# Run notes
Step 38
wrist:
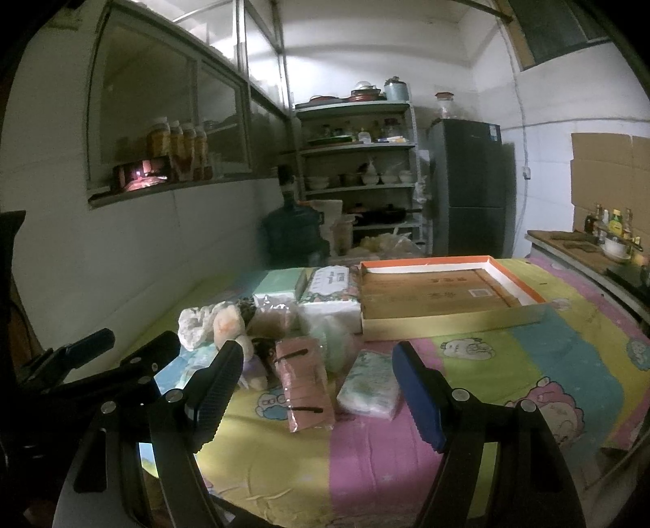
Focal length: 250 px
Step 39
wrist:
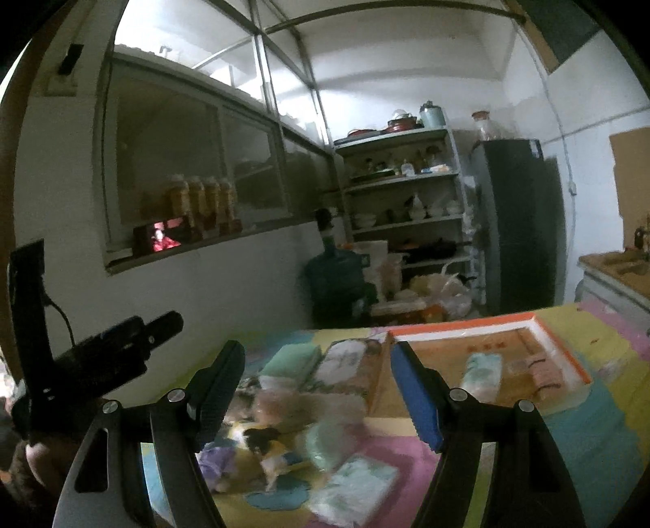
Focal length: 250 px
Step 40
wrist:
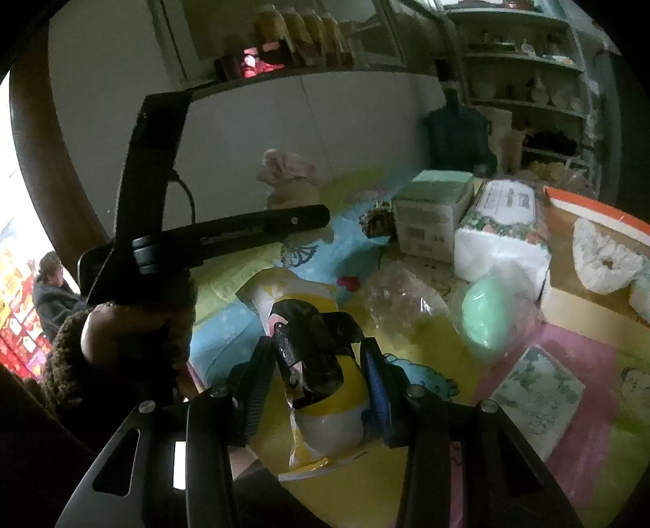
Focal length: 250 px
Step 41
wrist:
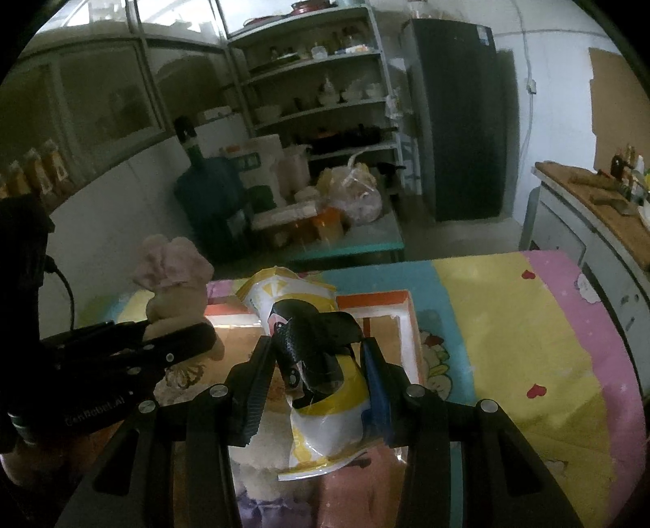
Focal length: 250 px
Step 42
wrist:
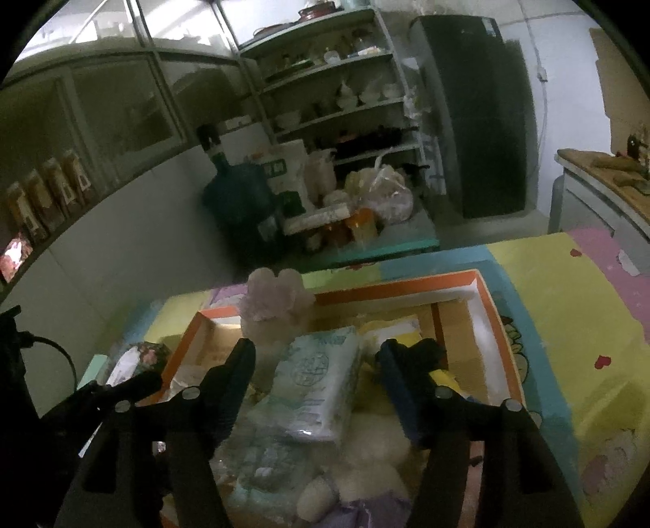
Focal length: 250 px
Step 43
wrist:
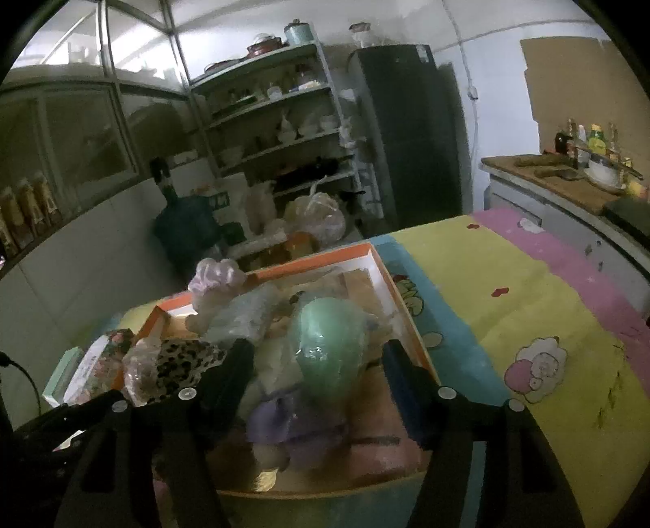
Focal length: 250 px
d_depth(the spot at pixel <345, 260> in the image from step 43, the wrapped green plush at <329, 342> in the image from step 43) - 5.9 inches
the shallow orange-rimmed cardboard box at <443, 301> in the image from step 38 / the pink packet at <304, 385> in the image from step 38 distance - 11.1 inches
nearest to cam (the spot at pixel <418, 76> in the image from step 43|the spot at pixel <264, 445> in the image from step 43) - The spot at pixel <264, 445> in the image from step 43
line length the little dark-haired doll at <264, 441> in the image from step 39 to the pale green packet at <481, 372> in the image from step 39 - 11.1 inches
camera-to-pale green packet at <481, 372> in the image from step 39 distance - 10.2 inches
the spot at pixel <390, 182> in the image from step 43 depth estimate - 64.5 inches
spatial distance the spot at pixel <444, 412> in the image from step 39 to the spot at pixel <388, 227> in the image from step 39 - 86.5 inches
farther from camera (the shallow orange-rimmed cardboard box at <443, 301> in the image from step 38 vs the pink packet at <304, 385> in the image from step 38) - The shallow orange-rimmed cardboard box
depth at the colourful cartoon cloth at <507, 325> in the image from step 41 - 7.2 inches
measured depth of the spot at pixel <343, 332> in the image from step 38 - 11.7 inches
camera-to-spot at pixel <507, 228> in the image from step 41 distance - 58.7 inches
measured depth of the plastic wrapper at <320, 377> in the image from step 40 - 3.7 inches
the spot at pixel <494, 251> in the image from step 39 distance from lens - 64.4 inches
